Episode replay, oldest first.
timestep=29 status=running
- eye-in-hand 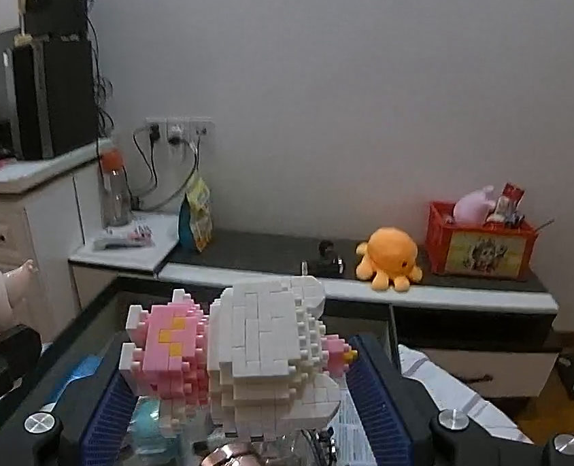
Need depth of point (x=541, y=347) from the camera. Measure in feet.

approximately 3ft

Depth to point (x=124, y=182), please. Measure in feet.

approximately 4ft

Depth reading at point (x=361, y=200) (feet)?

approximately 4ft

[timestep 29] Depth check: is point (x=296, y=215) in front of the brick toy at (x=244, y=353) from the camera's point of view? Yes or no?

no

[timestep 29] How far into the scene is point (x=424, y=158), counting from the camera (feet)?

approximately 4ft

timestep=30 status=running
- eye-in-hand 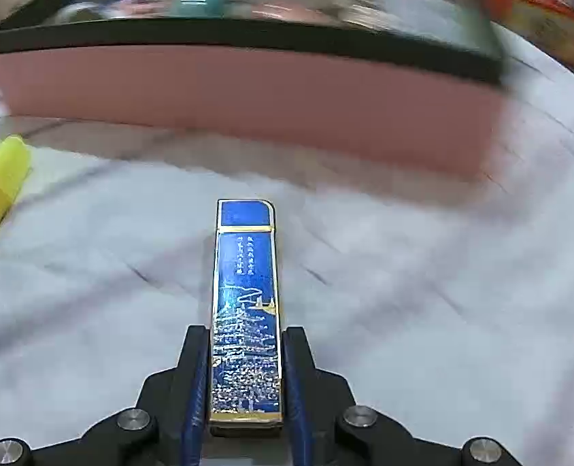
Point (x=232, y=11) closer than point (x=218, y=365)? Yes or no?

no

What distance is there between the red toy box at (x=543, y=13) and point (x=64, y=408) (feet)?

approximately 4ft

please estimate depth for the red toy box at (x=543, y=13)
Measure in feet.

approximately 3ft

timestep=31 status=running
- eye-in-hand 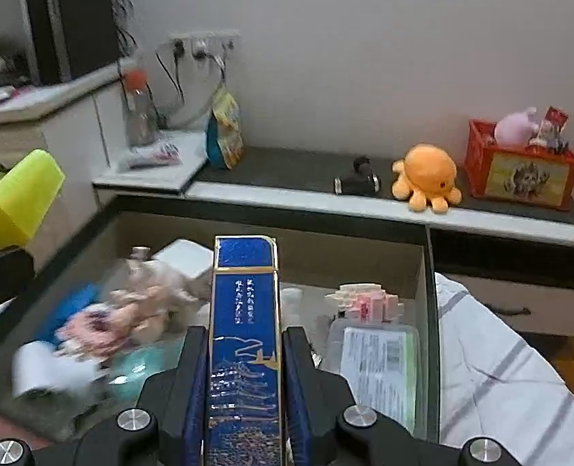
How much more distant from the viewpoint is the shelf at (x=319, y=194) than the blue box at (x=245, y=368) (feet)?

approximately 3ft

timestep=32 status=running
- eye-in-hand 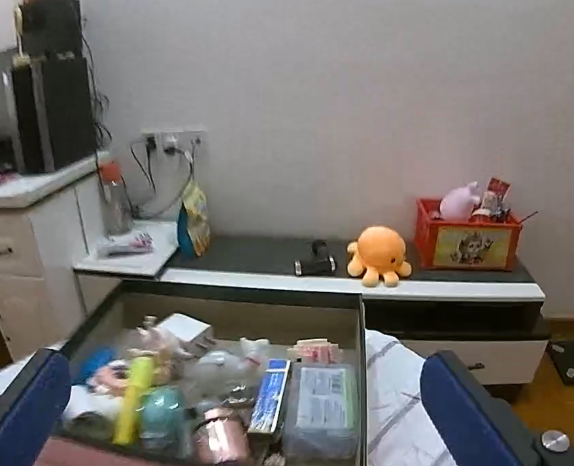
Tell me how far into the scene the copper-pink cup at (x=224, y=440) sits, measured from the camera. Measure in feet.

approximately 1ft

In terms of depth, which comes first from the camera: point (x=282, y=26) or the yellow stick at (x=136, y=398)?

the yellow stick at (x=136, y=398)

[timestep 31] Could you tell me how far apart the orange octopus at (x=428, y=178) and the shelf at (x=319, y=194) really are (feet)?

approximately 1ft

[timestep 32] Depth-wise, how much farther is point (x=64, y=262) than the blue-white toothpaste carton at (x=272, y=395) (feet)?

approximately 3ft

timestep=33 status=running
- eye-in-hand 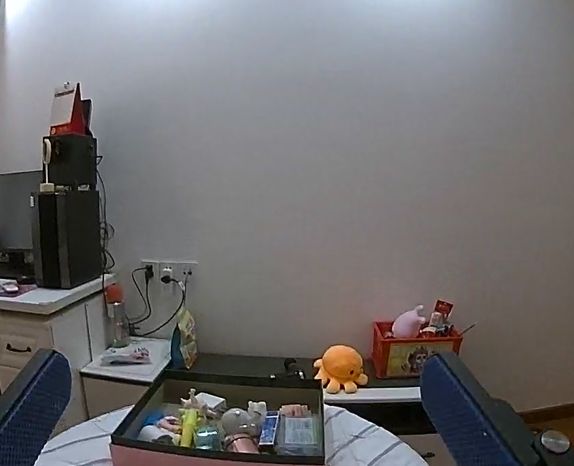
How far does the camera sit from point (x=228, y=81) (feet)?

approximately 5ft

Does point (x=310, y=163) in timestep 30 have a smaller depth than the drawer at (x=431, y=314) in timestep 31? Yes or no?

yes

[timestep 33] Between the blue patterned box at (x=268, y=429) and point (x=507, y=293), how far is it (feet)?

approximately 5ft

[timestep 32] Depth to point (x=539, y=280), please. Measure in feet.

approximately 5ft

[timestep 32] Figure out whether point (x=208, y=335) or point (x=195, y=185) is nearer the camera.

point (x=208, y=335)

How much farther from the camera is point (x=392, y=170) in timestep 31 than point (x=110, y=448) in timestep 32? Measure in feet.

3ft

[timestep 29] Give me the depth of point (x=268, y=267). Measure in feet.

approximately 4ft

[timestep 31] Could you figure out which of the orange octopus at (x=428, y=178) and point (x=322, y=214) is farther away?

the orange octopus at (x=428, y=178)

